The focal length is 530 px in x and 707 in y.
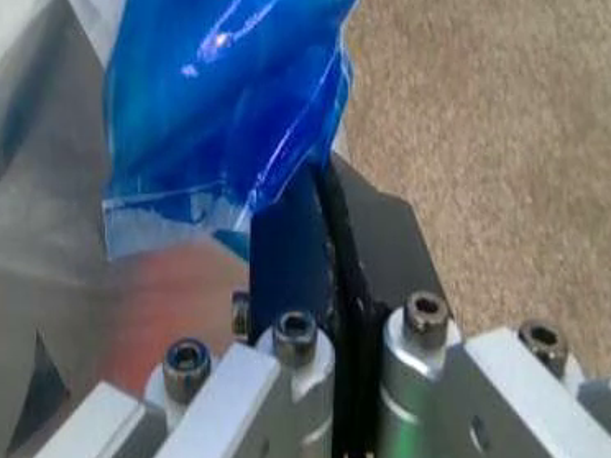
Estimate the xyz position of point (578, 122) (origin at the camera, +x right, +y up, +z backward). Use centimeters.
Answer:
(20.7, 6.2, -41.7)

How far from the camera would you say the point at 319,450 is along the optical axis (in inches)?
3.61

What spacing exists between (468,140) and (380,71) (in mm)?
83

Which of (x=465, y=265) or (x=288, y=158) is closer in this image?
(x=288, y=158)

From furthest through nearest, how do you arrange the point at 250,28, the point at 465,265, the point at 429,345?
1. the point at 465,265
2. the point at 250,28
3. the point at 429,345

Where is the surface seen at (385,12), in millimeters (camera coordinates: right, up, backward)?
(68, 142, -463)

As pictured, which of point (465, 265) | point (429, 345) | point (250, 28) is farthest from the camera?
point (465, 265)

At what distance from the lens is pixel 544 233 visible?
0.381 m

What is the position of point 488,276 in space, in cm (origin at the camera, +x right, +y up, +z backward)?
(12.1, -2.3, -36.8)

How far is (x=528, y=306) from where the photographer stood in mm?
360

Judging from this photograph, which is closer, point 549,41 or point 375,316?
point 375,316

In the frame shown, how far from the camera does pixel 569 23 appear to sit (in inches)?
17.93

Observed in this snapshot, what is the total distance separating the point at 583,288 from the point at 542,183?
64mm

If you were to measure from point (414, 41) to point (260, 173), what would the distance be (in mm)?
355

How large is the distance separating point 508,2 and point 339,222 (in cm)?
41.4

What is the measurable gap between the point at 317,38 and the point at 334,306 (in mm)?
46

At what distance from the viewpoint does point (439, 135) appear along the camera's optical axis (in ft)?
1.360

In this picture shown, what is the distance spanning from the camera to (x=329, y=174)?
0.413 feet

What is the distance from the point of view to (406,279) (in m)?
0.102

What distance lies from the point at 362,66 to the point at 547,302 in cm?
19.4

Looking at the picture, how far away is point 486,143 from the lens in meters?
0.411

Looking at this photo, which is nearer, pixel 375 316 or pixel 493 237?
pixel 375 316

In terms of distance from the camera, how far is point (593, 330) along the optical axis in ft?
1.161
